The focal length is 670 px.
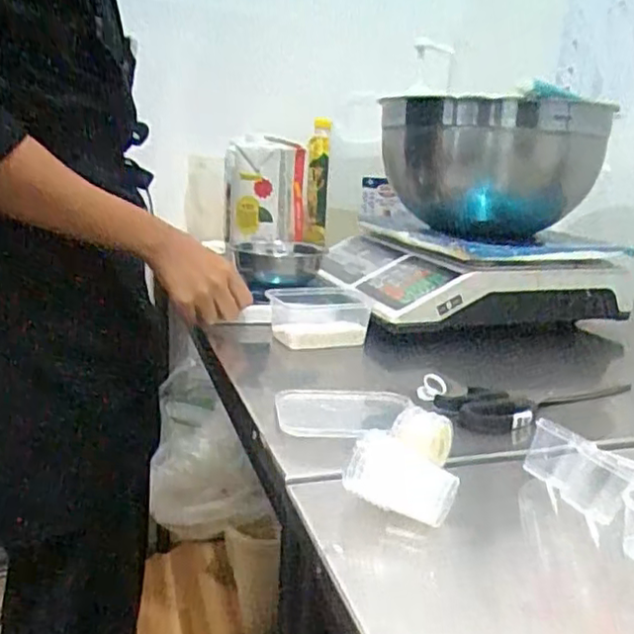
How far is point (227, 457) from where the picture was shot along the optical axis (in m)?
1.211

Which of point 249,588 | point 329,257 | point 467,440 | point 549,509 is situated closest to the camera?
point 549,509

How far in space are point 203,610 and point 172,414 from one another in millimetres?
491

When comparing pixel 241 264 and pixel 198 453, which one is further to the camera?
pixel 198 453

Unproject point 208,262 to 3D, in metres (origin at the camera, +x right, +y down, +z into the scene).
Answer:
(-0.114, -0.057, 0.703)

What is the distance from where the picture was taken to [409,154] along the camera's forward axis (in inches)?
36.96

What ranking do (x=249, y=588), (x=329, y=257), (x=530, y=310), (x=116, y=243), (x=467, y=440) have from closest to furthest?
(x=467, y=440) → (x=116, y=243) → (x=530, y=310) → (x=329, y=257) → (x=249, y=588)

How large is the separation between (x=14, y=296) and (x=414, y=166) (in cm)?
56.4

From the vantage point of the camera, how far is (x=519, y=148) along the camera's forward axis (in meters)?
0.815

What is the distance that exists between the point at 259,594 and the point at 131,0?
4.497ft

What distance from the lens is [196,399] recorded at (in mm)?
1398

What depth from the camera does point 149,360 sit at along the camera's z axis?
30.22 inches

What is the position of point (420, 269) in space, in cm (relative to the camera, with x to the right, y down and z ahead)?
(12.5, -5.7, 80.6)

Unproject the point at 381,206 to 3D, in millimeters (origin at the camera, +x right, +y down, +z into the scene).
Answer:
(108, -185, 1122)

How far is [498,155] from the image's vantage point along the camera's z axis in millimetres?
828

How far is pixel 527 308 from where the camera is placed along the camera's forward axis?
0.778m

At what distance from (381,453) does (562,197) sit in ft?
1.961

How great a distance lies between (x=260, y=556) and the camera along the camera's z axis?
1226 millimetres

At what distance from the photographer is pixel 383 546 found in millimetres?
370

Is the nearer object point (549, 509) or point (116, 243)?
point (549, 509)

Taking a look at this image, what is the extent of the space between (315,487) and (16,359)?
0.451 meters

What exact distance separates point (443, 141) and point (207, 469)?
0.718m

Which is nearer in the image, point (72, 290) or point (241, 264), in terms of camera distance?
point (72, 290)
